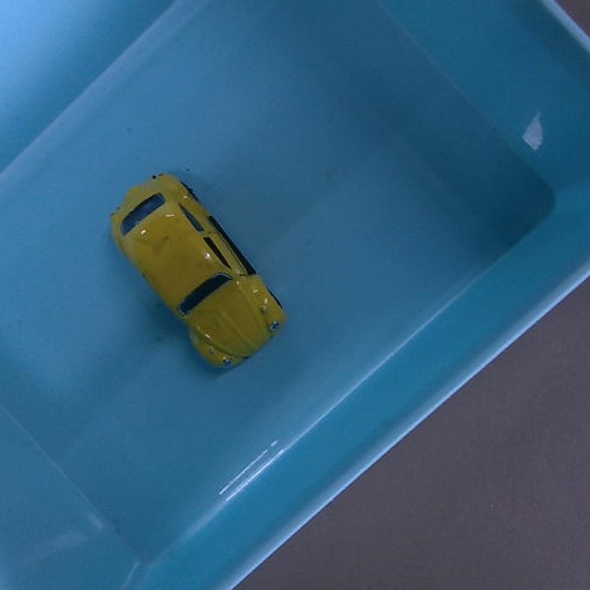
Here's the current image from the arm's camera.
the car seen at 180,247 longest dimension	11 cm.
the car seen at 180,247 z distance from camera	28 cm.
